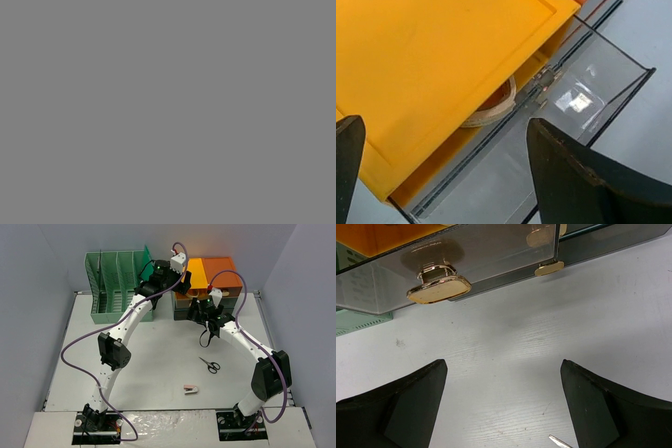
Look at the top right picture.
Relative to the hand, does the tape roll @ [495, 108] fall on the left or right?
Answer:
Right.
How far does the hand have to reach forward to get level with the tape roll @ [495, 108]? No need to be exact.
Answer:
6 cm.
